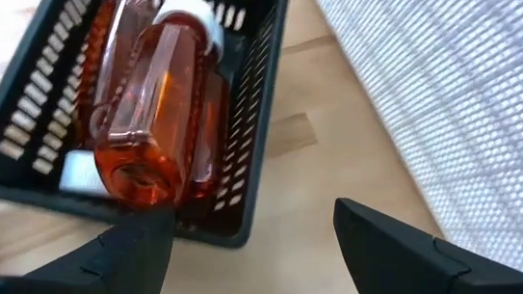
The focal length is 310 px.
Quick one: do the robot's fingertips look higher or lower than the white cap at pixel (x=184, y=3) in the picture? lower
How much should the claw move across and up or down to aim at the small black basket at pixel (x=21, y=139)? left: 0.097 m, then up: 0.017 m
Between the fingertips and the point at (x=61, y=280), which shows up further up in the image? the fingertips
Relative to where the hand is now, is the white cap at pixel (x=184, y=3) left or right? left
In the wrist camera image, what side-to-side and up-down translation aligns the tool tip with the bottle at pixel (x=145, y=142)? left: 0.040 m, then up: 0.021 m
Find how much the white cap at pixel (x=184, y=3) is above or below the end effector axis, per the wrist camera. up: 0.073 m
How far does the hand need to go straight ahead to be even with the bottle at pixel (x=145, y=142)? 0.011 m
